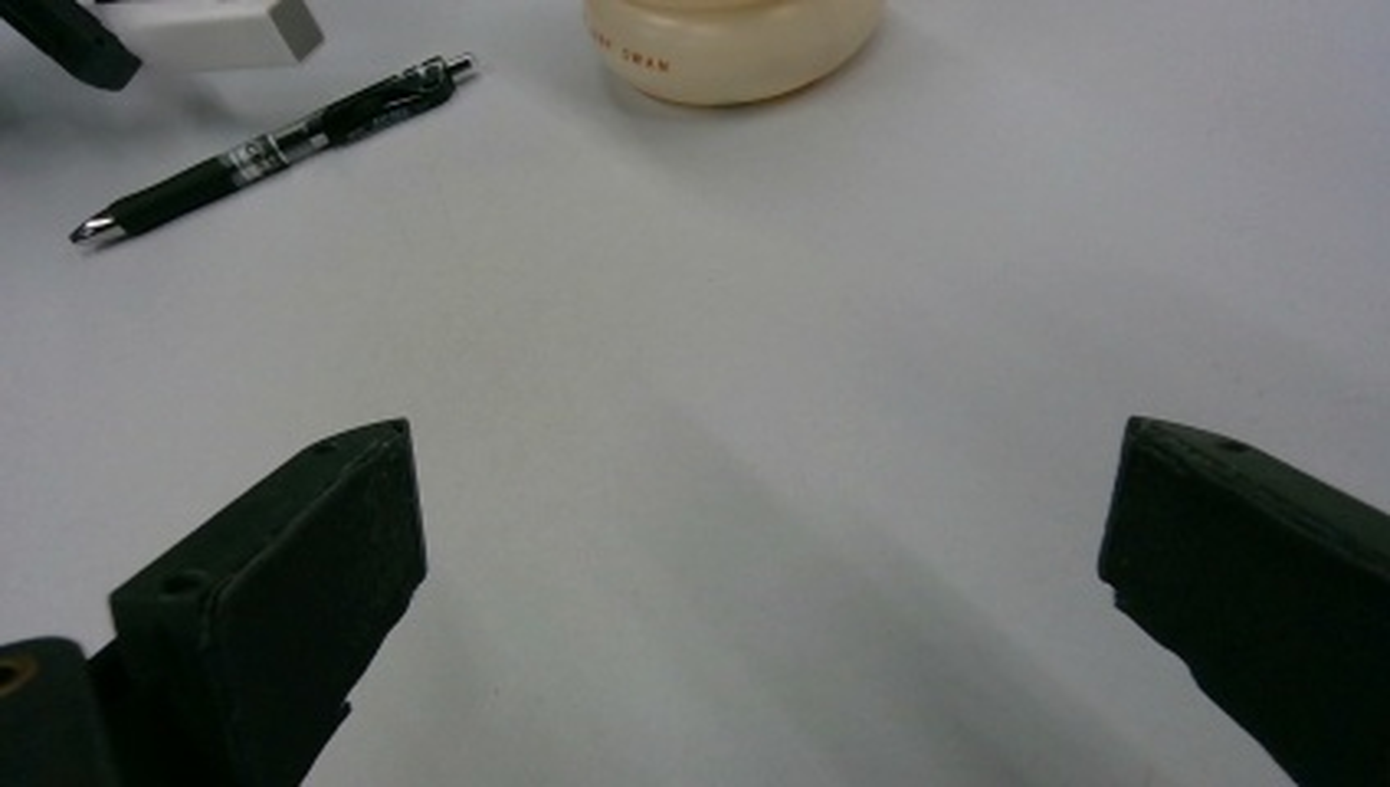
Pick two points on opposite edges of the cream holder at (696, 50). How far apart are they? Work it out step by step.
Real size ≈ 7.7 cm
Opposite edges: (604, 52), (850, 52)
Apparent size = 850 − 604 = 246 px
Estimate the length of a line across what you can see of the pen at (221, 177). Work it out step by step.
Real size ≈ 14.5 cm
Opposite edges: (79, 241), (474, 64)
Apparent size = √((474 − 79)² + (241 − 64)²) = 433 px
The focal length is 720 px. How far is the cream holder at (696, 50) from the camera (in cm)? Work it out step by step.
Depth = focal length × real size ÷ apparent size = 720 × 7.7 ÷ 246 = 22.5 cm
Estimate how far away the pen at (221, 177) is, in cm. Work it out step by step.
Depth = focal length × real size ÷ apparent size = 720 × 14.5 ÷ 433 = 24.1 cm
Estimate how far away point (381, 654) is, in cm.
14.6
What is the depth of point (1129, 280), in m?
0.172
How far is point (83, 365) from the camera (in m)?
0.210
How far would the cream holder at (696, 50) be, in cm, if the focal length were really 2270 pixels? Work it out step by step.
Depth = focal length × real size ÷ apparent size = 2270 × 7.7 ÷ 246 = 71.1 cm
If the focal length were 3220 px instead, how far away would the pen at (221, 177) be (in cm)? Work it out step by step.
Depth = focal length × real size ÷ apparent size = 3220 × 14.5 ÷ 433 = 107.8 cm
